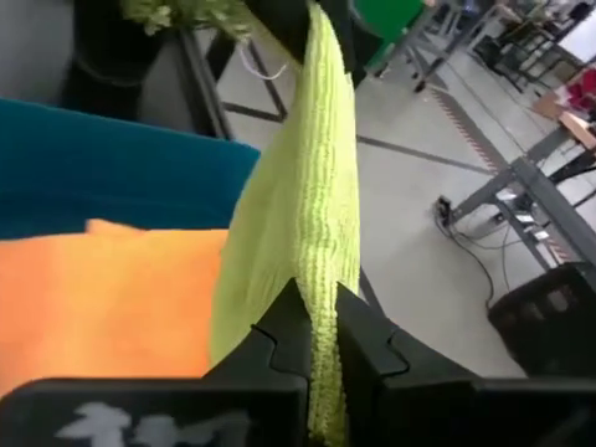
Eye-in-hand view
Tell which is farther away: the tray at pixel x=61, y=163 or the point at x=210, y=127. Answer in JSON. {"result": "point at x=210, y=127"}
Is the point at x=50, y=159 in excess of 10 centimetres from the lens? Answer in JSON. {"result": true}
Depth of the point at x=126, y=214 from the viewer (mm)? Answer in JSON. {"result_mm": 266}
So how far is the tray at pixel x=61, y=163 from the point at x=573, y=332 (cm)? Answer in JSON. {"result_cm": 236.2}
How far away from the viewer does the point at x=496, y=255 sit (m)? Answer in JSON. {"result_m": 2.617}
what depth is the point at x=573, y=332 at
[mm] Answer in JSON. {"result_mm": 2002}
